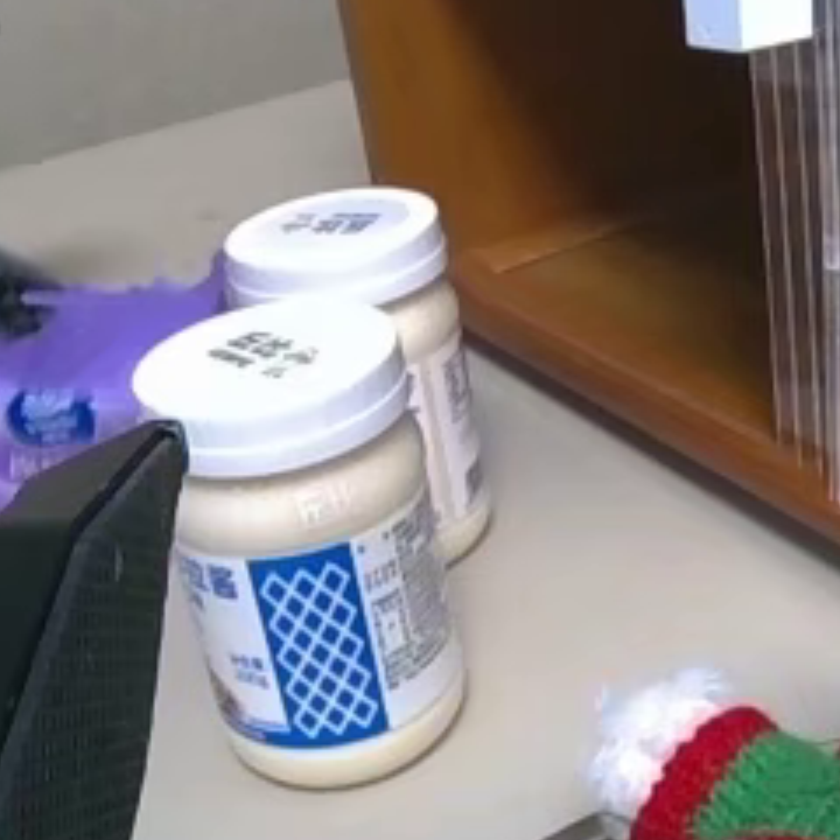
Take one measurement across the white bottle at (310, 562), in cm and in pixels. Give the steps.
Physical span ≈ 10.5 cm
Edge pixels: (255, 310), (359, 782)
Apparent span = sqrt((359 - 255)^2 + (782 - 310)^2) = 483 px
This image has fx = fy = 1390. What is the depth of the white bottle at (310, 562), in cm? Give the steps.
Distance = focal length * physical span / apparent span = 1390 * 10.5 / 483 = 30.2 cm
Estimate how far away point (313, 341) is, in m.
0.292
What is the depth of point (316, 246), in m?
0.343
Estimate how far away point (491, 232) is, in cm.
50.1
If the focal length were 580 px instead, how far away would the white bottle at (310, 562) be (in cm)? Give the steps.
Distance = focal length * physical span / apparent span = 580 * 10.5 / 483 = 12.6 cm
